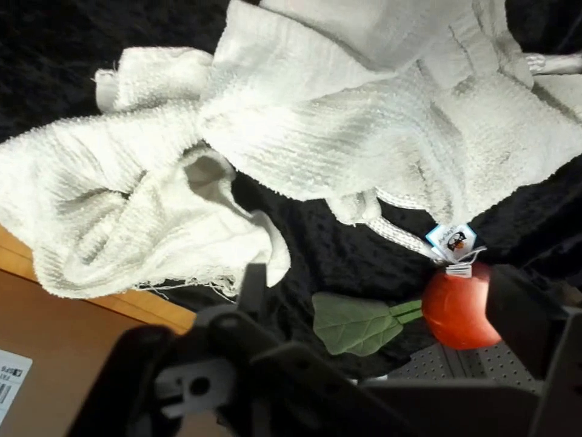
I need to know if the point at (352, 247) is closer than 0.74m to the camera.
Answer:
yep
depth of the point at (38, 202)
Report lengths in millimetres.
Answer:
311mm
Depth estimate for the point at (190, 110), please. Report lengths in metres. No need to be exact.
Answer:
0.29m
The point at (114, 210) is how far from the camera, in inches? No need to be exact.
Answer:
14in
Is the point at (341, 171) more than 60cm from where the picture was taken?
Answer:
nope
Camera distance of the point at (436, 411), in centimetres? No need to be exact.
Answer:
9cm
